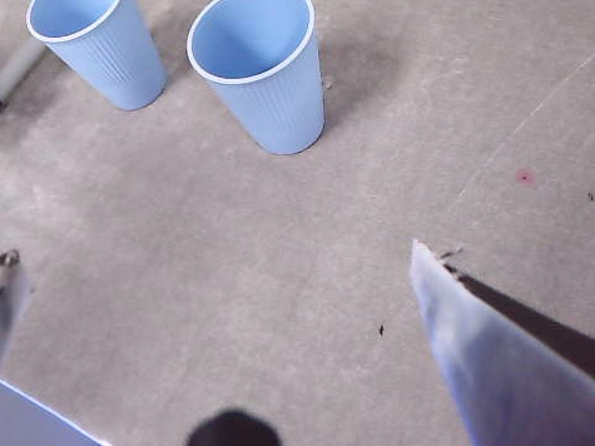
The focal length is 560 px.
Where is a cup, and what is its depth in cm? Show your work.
Pixel: (83, 13)
Edges: (75, 70), (134, 0)
Apparent size = √((134 − 75)² + (70 − 0)²) = 92 px
True size ≈ 7.0 cm
Depth = focal length × true size ÷ apparent size = 560 × 7.0 ÷ 92 = 42.6 cm
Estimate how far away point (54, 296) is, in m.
0.427
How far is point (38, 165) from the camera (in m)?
0.501
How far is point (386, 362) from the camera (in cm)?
32.9
